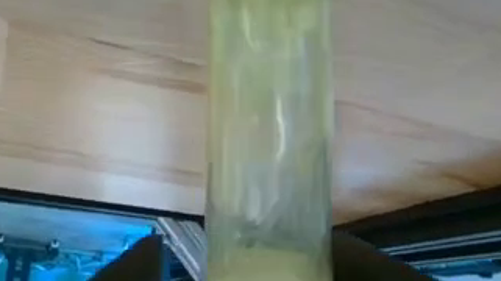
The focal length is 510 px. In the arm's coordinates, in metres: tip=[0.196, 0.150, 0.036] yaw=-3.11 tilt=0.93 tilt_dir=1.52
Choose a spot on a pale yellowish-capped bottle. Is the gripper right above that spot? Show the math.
Pale yellowish-capped bottle: at (270, 145)
Spot straight below the gripper: (271, 55)
Gap right in the image ≈ 0.000 m
Gap up in the image ≈ 0.022 m (measured parallel to the ground, though from here the point appears below the landing spot)
Image right, in the arm's axes = (cos(yaw), sin(yaw)) = (cos(-3.11), sin(-3.11)) = (-1.000, -0.032)
Image up, in the arm's axes = (-sin(yaw), cos(yaw)) = (0.032, -1.000)
Move = gap right * image right + gap up * image up = 0.000 * (-1.000, -0.032) + 0.022 * (0.032, -1.000) = (0.001, -0.022) m
Goal = tip + move = (0.196, 0.150) + (0.001, -0.022) = (0.197, 0.128) m
Length of the move = sqrt(0.001^2 + (-0.022)^2) = 0.022 m
Lined up (within 0.02 m)? 0.022 >= 0.02, so no
